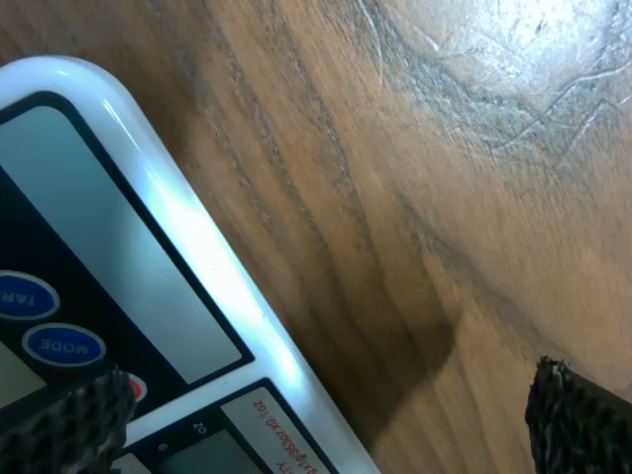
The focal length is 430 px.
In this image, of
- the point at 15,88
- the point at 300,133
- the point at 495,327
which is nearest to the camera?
the point at 15,88

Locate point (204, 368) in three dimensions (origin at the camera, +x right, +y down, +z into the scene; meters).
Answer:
(-0.026, 0.030, 0.100)

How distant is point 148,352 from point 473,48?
97 millimetres

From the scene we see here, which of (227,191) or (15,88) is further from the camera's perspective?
(227,191)

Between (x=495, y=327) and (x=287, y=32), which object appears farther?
(x=495, y=327)

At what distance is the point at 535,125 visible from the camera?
0.096 metres

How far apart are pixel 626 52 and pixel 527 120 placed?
0.024 metres

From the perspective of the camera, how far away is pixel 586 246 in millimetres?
109

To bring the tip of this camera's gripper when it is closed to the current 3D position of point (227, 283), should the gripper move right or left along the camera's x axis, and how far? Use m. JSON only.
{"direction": "left", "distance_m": 0.022}

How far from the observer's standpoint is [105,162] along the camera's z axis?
81mm

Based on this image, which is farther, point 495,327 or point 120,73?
point 495,327

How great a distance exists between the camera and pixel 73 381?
3.24 inches

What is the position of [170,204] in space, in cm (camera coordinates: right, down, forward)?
(-2.9, -0.6, 8.6)

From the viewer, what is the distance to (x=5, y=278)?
0.282ft

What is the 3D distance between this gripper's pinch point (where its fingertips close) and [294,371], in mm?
13

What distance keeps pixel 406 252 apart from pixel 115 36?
8.0 centimetres

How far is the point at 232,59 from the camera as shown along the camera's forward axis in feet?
0.291

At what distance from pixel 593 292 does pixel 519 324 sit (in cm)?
2.2

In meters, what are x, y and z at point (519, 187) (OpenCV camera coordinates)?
(0.050, -0.012, 0.102)

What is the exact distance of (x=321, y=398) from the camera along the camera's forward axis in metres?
0.112

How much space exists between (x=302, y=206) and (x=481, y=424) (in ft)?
0.308

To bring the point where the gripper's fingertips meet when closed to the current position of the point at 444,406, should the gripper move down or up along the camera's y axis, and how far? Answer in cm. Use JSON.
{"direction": "down", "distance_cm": 1.9}

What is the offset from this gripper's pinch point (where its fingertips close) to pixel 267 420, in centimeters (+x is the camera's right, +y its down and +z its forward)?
(-1.5, 1.3, 1.3)

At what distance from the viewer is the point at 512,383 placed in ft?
0.420

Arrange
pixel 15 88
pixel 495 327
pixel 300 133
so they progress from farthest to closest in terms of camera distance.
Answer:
pixel 495 327 > pixel 300 133 > pixel 15 88

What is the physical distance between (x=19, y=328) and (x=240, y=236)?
0.162 ft

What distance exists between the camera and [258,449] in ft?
0.367
